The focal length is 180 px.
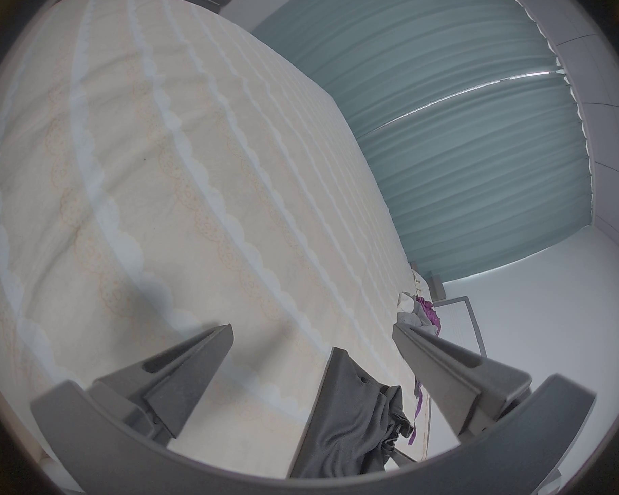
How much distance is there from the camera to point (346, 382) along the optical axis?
184 mm

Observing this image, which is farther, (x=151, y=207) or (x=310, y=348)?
(x=310, y=348)

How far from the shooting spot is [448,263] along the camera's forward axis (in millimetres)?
1521

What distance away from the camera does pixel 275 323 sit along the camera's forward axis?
0.485 ft

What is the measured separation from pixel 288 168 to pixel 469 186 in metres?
1.672

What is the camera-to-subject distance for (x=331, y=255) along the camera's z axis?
0.267m

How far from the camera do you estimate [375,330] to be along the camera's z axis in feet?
1.090

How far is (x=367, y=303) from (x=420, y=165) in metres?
1.424

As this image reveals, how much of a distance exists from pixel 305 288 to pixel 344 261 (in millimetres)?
122

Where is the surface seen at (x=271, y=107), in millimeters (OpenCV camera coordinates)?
(-67, -242, 249)

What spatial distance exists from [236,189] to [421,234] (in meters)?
1.765

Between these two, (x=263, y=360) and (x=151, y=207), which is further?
(x=263, y=360)

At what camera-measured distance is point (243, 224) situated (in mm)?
151

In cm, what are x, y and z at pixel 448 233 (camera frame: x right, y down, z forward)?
(130.4, -12.1, 137.8)

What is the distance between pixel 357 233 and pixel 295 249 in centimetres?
23.6

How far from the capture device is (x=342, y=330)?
0.764 feet

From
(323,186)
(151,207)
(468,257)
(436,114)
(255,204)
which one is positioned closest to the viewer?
(151,207)

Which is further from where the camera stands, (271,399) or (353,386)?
(353,386)

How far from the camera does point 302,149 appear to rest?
29.6 centimetres

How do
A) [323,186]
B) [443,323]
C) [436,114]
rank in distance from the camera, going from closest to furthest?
1. [323,186]
2. [436,114]
3. [443,323]

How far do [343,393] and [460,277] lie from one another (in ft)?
6.840

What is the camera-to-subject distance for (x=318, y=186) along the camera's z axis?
11.90 inches

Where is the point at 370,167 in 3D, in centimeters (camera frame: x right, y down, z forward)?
(52.6, -68.6, 138.5)
